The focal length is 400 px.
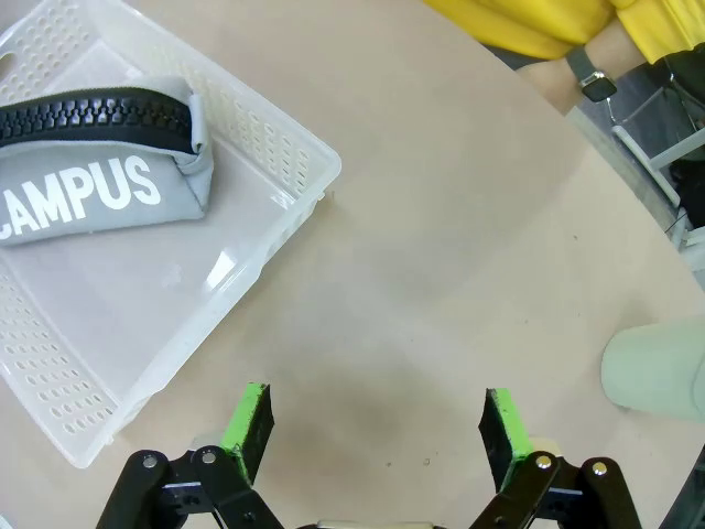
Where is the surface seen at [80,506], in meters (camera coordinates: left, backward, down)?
(0.209, -0.228, 0.180)

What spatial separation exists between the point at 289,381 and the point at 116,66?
290 millimetres

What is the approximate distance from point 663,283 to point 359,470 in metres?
0.26

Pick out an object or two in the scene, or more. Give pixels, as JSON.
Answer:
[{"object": "pale green cup", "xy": [661, 369]}]

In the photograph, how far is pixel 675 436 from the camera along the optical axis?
220mm

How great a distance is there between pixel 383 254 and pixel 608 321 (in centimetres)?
16.7

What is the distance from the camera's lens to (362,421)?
23.5 centimetres

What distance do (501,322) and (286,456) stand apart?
160 mm

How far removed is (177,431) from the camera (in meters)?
0.24

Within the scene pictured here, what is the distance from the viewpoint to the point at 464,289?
0.25m

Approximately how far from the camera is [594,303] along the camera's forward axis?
0.24 m

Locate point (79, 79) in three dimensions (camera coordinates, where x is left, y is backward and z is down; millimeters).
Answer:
(233, -266, -172)

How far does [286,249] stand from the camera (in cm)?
25.5

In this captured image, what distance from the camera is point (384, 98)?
0.895 feet

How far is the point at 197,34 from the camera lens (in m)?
0.29
